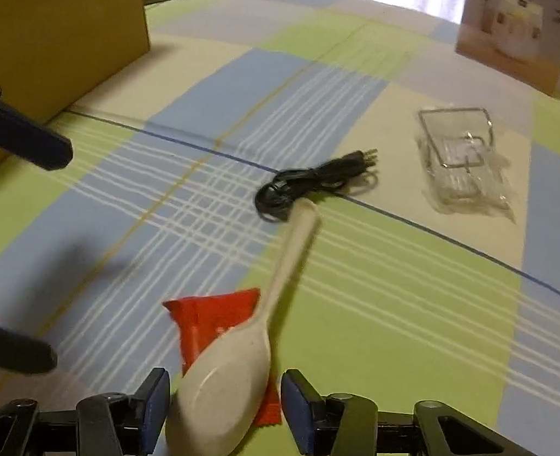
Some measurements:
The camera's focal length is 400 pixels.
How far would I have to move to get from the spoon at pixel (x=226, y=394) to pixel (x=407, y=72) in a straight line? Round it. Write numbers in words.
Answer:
Thirty-seven centimetres.
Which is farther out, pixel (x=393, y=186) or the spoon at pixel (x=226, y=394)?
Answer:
Pixel (x=393, y=186).
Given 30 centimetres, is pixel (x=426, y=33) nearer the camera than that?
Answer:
No.
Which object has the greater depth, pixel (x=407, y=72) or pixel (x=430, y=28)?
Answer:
Pixel (x=430, y=28).
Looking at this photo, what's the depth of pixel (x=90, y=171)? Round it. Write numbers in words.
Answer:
Twenty-seven centimetres.
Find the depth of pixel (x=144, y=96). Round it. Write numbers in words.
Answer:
Thirty-four centimetres.
